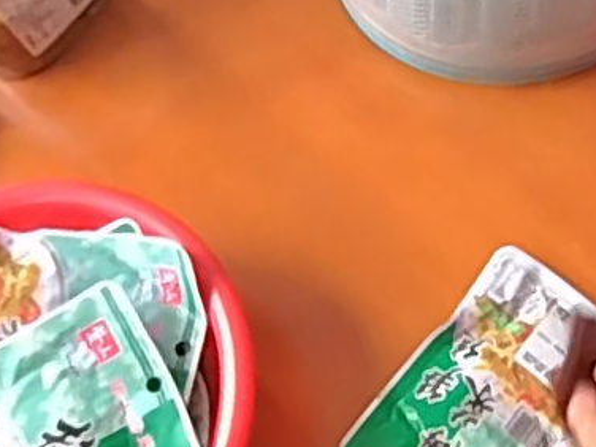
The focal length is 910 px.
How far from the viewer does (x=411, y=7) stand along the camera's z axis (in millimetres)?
534

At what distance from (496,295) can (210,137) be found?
0.214 m

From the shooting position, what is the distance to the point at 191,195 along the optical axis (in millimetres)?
580

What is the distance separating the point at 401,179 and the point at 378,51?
3.64 inches

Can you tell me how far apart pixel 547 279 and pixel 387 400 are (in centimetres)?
11.2

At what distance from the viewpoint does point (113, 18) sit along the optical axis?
0.650 metres

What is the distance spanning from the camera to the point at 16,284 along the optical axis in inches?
19.46

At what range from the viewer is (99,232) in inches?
19.89

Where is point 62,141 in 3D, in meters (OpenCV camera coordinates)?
(-0.144, -0.054, 0.615)

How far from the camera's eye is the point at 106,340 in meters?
0.471

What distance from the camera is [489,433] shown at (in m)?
0.477

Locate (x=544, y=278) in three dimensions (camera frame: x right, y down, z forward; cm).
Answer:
(14.1, 3.2, 50.7)

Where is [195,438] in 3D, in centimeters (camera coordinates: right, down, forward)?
(-4.4, 9.8, 45.1)

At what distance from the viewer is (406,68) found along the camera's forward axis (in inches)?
22.96

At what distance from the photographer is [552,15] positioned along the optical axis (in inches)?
20.12

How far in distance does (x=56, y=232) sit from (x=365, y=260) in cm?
17.0

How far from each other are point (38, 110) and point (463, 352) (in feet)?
1.051
